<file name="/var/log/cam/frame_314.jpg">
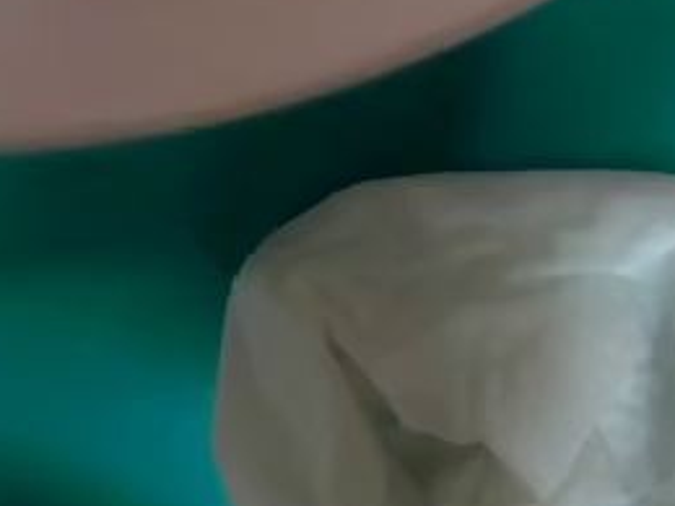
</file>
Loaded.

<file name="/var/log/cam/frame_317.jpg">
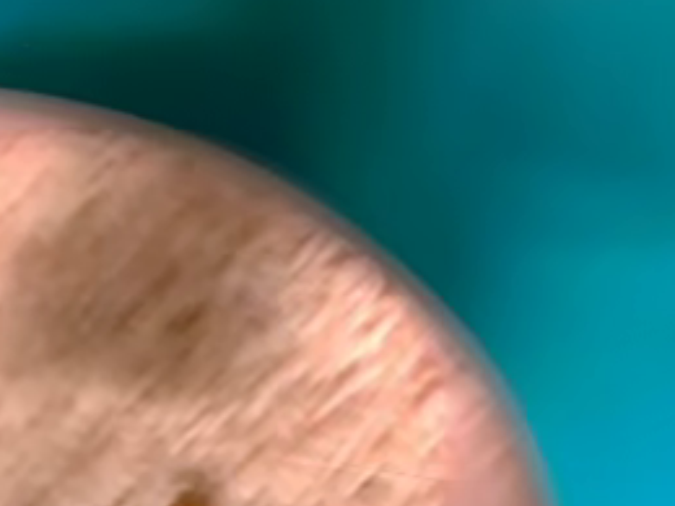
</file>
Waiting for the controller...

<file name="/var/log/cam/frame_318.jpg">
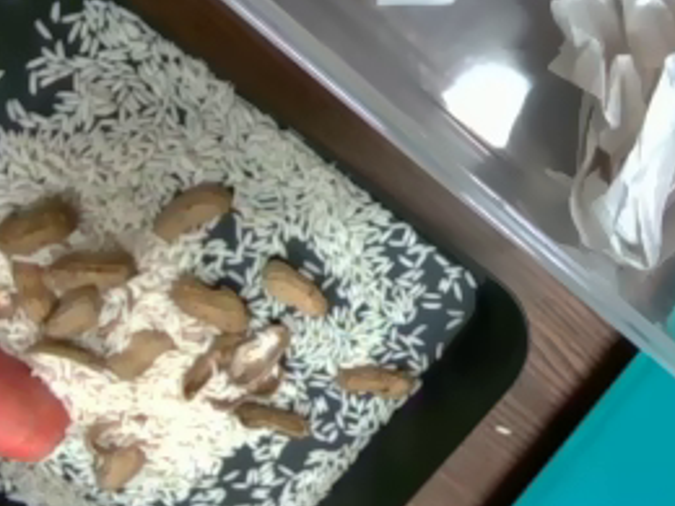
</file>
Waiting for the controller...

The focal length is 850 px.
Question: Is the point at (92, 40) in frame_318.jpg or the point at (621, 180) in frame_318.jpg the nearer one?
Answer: the point at (621, 180) in frame_318.jpg

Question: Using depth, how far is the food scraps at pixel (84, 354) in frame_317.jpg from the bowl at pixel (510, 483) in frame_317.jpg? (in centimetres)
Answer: roughly 6.3 centimeters

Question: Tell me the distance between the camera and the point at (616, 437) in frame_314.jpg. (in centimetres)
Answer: roughly 9.1 centimeters

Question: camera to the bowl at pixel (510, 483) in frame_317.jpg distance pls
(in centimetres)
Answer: roughly 12.4 centimeters

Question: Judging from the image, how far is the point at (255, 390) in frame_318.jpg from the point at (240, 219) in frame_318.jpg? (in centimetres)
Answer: roughly 6.3 centimeters

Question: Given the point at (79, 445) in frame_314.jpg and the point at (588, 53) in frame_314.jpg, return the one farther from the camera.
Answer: the point at (79, 445) in frame_314.jpg

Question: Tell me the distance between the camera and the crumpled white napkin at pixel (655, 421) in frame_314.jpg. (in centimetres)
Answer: roughly 9.1 centimeters

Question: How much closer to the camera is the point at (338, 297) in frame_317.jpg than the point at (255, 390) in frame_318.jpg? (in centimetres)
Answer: 18.8 centimeters

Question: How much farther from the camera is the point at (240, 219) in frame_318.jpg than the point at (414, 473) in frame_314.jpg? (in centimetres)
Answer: 20.1 centimeters

